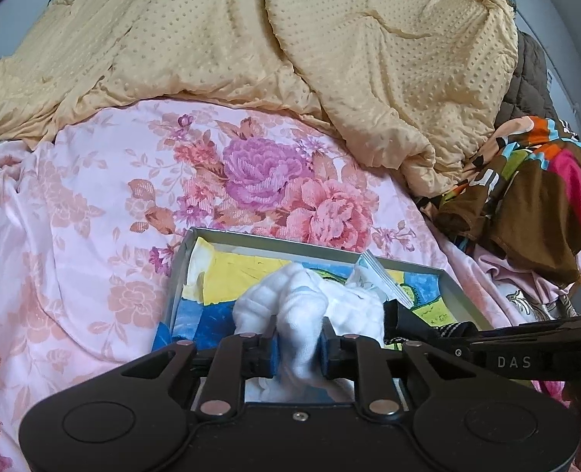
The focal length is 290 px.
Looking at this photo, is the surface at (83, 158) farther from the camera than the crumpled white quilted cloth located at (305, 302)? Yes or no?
Yes

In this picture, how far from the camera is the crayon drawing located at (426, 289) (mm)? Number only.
369

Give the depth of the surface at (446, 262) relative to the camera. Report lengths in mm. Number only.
428

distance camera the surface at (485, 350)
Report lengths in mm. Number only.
121

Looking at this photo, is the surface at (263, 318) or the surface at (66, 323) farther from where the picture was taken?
surface at (66, 323)

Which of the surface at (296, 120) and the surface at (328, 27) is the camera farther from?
surface at (328, 27)

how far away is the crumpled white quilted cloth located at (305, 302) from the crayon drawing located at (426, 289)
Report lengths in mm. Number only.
315

